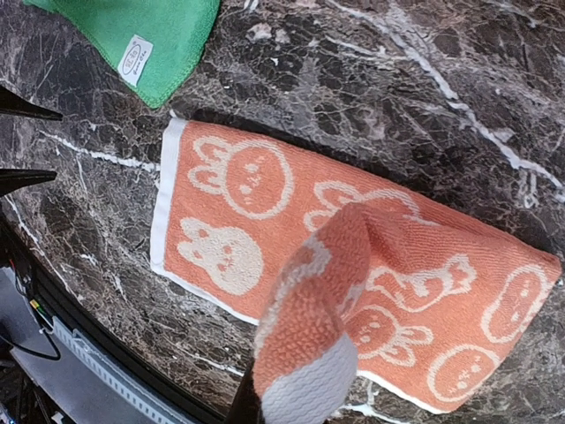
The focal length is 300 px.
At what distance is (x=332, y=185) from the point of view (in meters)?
0.161

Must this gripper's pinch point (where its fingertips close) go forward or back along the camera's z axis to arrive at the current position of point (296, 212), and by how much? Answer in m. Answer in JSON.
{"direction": "forward", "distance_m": 0.079}

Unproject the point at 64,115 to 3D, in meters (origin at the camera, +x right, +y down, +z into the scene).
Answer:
(-0.209, -0.097, 0.240)

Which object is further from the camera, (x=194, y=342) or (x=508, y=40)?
(x=194, y=342)

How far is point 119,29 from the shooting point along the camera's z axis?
0.625 feet

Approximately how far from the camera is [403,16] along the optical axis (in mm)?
134

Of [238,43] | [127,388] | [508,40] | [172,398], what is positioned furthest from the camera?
[127,388]

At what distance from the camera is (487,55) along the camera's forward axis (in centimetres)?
12.3

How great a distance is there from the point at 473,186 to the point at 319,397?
142 millimetres

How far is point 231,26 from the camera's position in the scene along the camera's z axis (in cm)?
16.8

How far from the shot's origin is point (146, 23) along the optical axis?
182mm

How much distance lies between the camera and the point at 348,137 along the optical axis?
0.164 meters

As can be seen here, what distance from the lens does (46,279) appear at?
330 millimetres

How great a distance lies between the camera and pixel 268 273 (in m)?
0.191

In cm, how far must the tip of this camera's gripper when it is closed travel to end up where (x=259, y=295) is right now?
10.3

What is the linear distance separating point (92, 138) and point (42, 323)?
356 millimetres

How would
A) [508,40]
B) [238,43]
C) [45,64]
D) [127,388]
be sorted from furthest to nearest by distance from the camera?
1. [127,388]
2. [45,64]
3. [238,43]
4. [508,40]

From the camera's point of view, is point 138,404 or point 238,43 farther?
point 138,404

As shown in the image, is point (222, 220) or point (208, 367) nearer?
point (222, 220)

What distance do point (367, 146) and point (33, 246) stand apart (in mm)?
422

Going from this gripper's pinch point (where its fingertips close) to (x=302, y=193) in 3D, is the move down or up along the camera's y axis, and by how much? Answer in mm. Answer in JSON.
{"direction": "up", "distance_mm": 62}

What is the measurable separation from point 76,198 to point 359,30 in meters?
0.285

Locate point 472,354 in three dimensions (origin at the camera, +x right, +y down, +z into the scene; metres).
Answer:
(0.128, 0.092, 0.151)

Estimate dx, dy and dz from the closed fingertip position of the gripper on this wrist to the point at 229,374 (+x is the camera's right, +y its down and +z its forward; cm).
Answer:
(-4.0, 9.4, 15.2)

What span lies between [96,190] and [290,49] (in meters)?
0.206

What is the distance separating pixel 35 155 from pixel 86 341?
246 mm

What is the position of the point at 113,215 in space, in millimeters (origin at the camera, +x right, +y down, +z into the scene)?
(-143, 3, 243)
